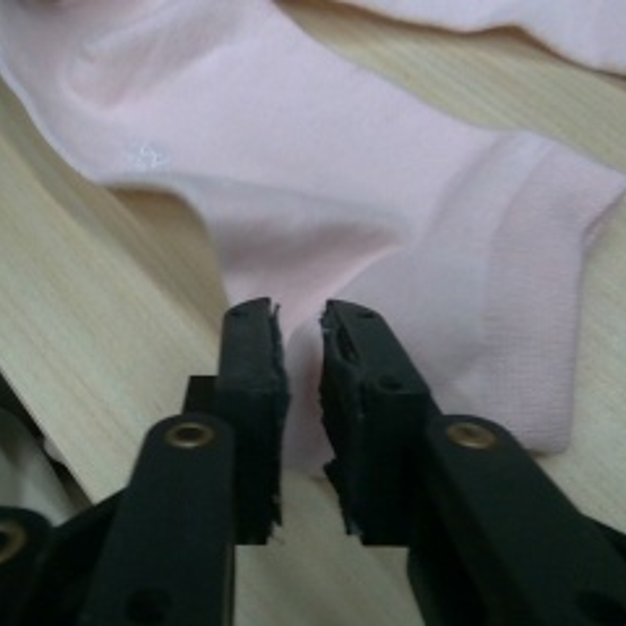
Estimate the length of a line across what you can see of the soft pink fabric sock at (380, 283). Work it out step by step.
True span ≈ 14.7 cm
Opposite edges: (28, 110), (571, 377)
Span in the image = √((571 - 28)² + (377 - 110)²) = 605 px
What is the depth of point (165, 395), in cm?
13.3
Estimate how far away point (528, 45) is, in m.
0.15
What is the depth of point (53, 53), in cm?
15.9
